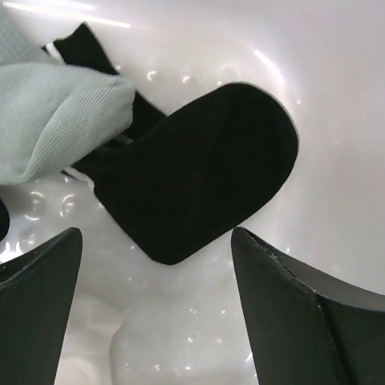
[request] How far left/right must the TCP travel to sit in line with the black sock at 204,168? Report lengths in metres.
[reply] Roughly 0.022 metres to the right.
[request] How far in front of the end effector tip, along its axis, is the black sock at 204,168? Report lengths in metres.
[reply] Something like 0.020 metres.
